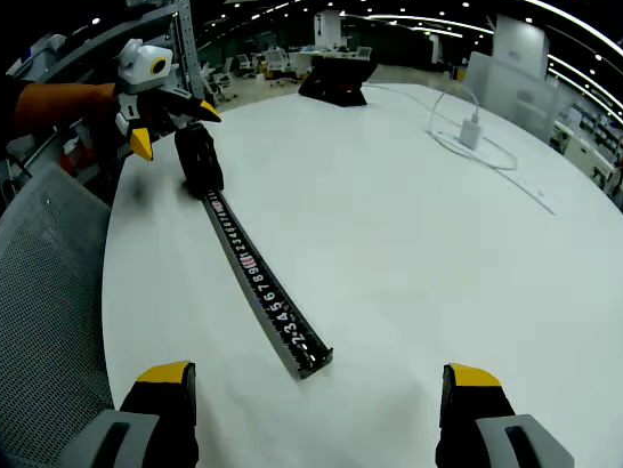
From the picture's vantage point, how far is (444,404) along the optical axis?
7.5cm

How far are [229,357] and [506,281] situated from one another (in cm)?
24.2

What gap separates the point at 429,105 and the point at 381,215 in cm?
47.2

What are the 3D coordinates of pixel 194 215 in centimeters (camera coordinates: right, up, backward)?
(-13.6, 2.3, -25.8)

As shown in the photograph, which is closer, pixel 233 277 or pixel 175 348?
pixel 175 348

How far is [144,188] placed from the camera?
1.055ft

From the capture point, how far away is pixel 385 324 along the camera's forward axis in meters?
0.16

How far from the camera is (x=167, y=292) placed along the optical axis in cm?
18.8

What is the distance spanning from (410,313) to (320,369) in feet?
0.25

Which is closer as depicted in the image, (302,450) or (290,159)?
(302,450)

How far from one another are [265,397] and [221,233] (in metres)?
0.15

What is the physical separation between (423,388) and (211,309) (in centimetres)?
16.7

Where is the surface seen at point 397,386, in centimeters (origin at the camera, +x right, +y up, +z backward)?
(5.5, -9.8, -12.6)

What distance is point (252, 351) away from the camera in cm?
15.2

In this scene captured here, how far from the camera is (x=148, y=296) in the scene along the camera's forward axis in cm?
18.6

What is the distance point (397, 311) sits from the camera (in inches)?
6.46

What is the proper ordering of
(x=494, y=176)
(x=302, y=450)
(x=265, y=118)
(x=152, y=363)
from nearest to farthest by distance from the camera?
(x=302, y=450)
(x=152, y=363)
(x=494, y=176)
(x=265, y=118)

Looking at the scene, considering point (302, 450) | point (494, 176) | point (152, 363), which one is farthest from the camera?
point (494, 176)

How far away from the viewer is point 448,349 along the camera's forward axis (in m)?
0.14

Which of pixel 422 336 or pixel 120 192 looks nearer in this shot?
pixel 422 336

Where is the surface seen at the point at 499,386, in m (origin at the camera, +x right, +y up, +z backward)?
(0.081, -0.065, -0.065)

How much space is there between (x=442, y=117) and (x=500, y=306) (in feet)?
1.51

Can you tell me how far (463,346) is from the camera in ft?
0.45
